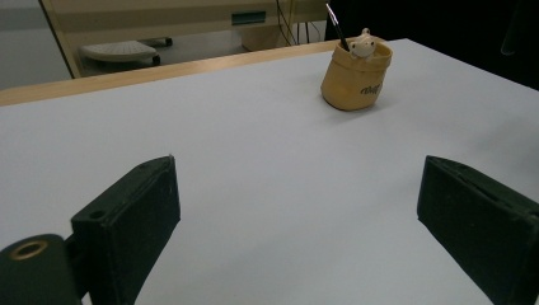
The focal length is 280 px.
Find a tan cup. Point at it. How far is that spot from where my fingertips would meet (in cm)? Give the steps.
Where the fingertips would meet: at (293, 170), depth ≈ 11.4 cm
Tan cup: at (356, 73), depth ≈ 35.1 cm
Ahead = object depth − fingertip depth = 35.1 − 11.4 = 23.7 cm
Right of the fingertips ≈ 10.1 cm
Down from the fingertips ≈ -10.9 cm
Straight-line distance = √(ahead² + right² + down²) = √(23.7² + 10.1² + (-10.9)²) = 28.0 cm
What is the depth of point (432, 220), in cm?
9.0
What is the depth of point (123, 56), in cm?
168.0
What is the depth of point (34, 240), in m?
0.06
